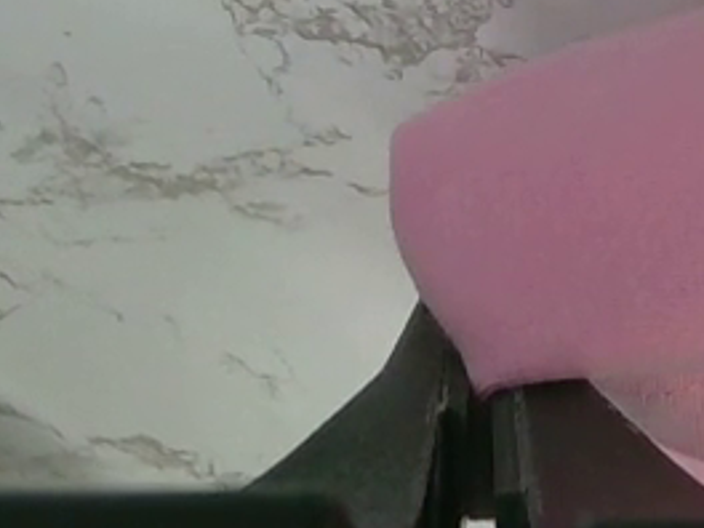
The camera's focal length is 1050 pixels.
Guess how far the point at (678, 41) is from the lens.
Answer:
Around 0.127 metres
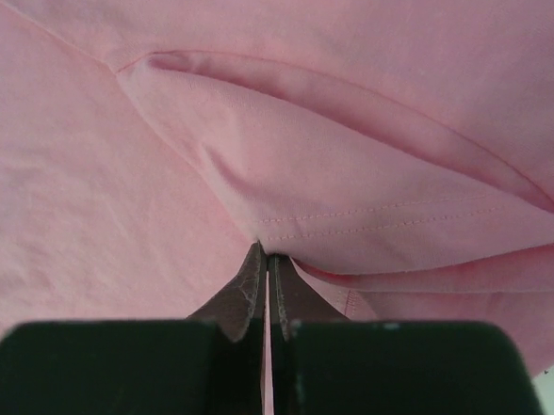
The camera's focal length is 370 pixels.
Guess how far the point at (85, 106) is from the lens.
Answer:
Around 0.170 metres
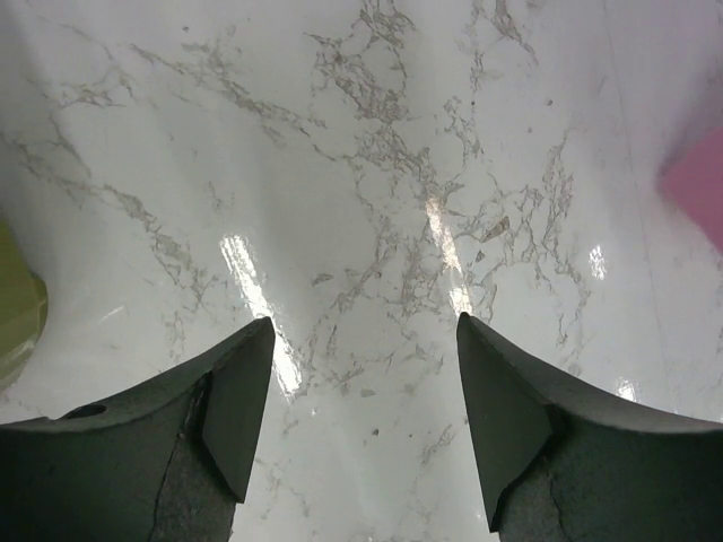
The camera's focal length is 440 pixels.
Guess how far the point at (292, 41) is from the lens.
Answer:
Around 0.266 metres
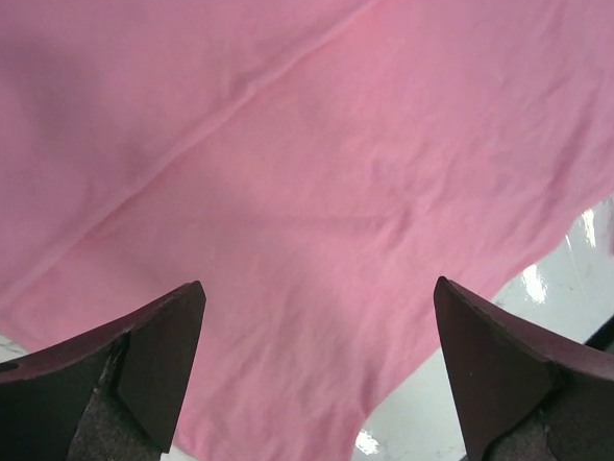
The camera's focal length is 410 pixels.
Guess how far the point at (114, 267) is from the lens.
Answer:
Around 0.217 metres
